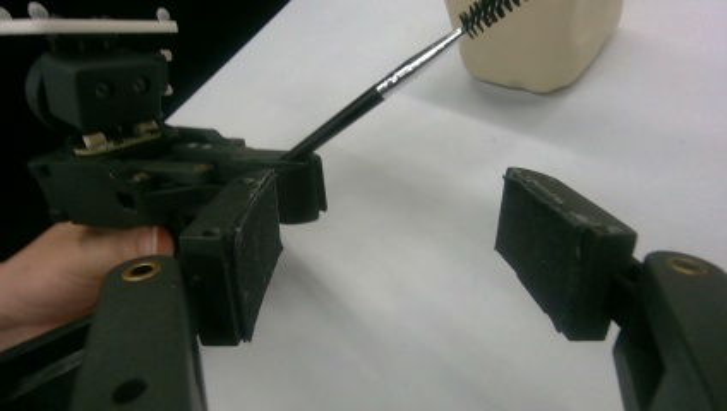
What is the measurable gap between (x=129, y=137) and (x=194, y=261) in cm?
14.2

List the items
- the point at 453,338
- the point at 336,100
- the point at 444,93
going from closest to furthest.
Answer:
the point at 453,338 → the point at 444,93 → the point at 336,100

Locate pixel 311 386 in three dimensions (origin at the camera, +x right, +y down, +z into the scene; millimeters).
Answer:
(-28, 99, 202)

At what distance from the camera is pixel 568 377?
15.7 cm

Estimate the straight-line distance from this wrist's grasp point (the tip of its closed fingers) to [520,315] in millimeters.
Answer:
104

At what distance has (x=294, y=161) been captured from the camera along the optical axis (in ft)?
0.471

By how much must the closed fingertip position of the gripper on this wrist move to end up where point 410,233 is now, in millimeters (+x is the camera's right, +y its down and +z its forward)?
(20, 11, 116)

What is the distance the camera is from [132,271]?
0.234 ft

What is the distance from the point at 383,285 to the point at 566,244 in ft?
0.488

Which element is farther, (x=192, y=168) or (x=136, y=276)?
(x=192, y=168)

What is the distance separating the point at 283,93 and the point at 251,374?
264 mm

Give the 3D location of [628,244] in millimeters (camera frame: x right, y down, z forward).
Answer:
(51, 7, 71)

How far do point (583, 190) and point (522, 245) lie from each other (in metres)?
0.131

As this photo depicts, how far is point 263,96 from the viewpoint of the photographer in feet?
1.279

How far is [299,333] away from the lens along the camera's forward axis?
223 millimetres

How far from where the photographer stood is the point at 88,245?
163 mm

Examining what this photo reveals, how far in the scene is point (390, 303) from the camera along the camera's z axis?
209 mm

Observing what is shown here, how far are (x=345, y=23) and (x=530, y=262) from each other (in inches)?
15.11

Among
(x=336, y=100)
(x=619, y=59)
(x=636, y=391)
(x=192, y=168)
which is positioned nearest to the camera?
(x=636, y=391)

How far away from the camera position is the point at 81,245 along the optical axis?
0.535 feet

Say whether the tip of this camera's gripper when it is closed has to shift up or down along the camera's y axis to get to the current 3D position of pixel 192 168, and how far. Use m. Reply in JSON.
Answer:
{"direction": "up", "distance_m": 0.021}

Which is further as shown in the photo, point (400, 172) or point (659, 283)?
point (400, 172)

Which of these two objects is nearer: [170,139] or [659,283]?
[659,283]

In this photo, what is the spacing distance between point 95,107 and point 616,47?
0.298m

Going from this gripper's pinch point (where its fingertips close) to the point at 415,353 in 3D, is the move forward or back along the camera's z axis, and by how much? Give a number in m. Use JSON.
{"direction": "forward", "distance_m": 0.076}

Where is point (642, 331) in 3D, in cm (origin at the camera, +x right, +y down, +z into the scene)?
(5.0, 2.3, 6.7)

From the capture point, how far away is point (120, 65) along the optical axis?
0.554ft
